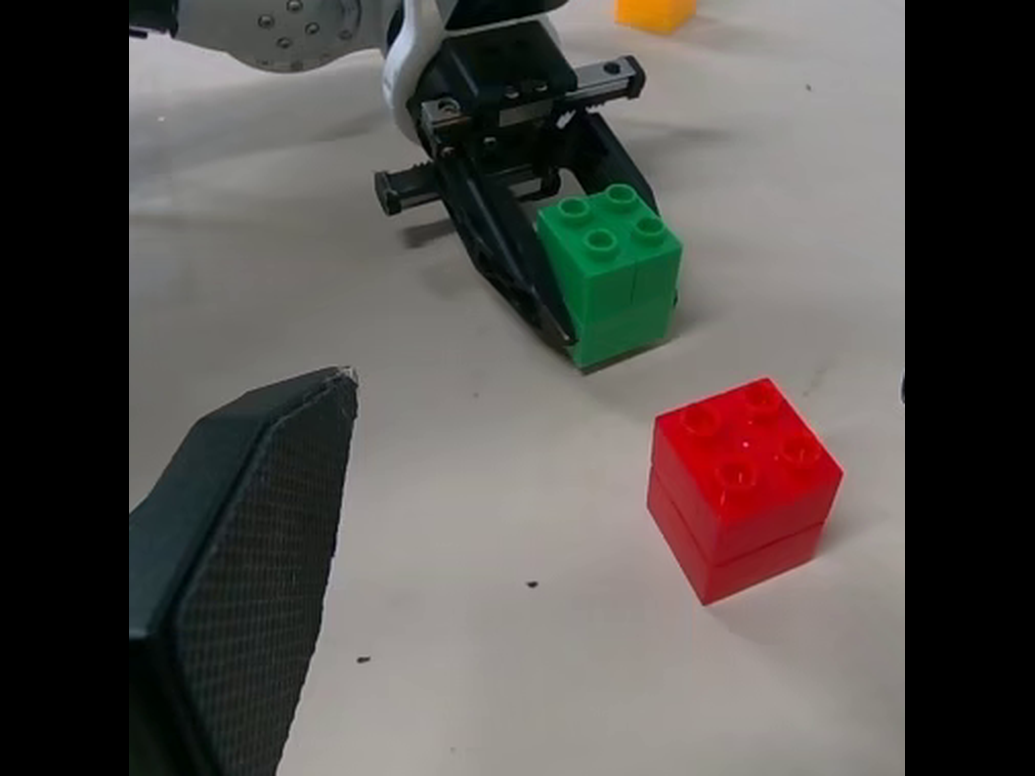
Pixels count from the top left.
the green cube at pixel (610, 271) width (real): 0.03 m
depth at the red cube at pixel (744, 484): 0.17 m
